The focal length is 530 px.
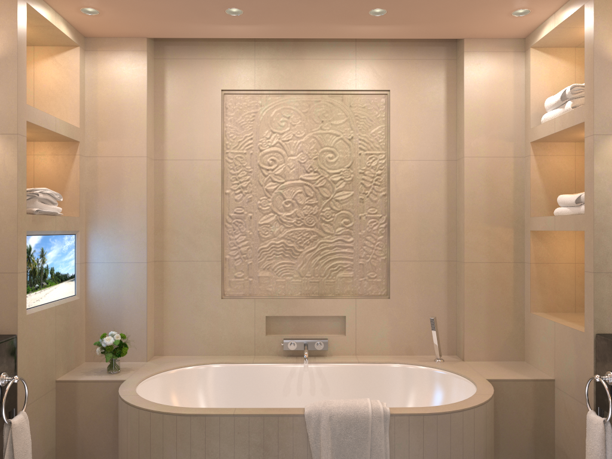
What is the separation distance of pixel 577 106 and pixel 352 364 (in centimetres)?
190

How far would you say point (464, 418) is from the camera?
237 centimetres

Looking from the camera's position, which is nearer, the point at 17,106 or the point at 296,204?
the point at 17,106

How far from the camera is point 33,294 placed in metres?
2.62

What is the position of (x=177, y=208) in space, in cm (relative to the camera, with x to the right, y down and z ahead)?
(-81, -13, 335)

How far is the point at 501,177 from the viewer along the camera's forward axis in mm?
3218

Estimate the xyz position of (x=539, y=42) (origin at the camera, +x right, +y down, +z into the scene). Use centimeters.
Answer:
(135, -108, 306)

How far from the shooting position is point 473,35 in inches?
125

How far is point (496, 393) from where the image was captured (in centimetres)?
283

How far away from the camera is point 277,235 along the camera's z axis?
339 cm

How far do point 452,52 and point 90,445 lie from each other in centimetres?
312

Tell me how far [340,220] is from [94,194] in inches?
59.8

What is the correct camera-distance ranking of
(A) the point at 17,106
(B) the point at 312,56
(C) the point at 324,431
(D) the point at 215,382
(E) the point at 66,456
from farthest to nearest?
(B) the point at 312,56 > (D) the point at 215,382 > (E) the point at 66,456 > (A) the point at 17,106 > (C) the point at 324,431

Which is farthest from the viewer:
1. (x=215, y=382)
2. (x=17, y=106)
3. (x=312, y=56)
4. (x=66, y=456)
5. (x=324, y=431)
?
(x=312, y=56)

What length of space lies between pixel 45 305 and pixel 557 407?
273 cm

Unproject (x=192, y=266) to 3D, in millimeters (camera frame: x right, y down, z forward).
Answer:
(-720, 236, 3353)

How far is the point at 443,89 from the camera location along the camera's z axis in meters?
3.37

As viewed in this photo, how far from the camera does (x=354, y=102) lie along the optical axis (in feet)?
11.1

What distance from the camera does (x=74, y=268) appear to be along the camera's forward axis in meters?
3.09

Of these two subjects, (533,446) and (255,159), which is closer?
(533,446)

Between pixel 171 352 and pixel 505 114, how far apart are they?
2539mm

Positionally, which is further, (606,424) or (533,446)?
(533,446)

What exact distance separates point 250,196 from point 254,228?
0.20 meters
